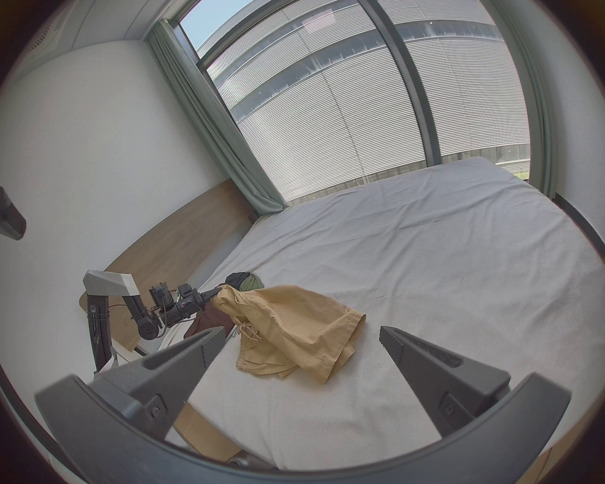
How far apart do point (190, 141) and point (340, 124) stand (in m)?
1.271

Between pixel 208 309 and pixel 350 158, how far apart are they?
4.434ft

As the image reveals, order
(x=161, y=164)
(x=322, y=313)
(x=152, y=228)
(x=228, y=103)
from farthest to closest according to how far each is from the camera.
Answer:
(x=228, y=103) > (x=161, y=164) > (x=152, y=228) > (x=322, y=313)

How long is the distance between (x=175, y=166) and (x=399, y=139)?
1.706 meters

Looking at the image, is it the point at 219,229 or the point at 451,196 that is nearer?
the point at 451,196

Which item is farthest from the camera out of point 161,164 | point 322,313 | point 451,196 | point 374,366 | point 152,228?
point 161,164

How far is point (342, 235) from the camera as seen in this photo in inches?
29.79

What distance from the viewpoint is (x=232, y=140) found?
1184 millimetres

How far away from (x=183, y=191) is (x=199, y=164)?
331 millimetres

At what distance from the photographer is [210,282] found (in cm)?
95.0

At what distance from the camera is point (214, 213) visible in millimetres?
1238

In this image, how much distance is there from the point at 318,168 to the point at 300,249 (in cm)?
82.3

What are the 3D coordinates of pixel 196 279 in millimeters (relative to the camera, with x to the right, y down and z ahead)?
(-732, 255, 1017)

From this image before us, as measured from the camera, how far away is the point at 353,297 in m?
0.466

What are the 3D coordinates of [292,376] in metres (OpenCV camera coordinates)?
(-0.025, 0.339, 0.349)

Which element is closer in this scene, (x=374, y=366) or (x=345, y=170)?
(x=374, y=366)

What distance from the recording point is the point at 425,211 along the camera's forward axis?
0.608m

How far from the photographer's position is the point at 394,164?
1.139m

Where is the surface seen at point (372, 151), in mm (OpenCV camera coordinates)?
(536, -693, 1130)

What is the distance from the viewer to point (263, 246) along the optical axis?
1030mm

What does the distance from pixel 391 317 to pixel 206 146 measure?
5.860 feet

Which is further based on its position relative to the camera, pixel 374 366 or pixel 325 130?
pixel 325 130

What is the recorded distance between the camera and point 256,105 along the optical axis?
1.106 m
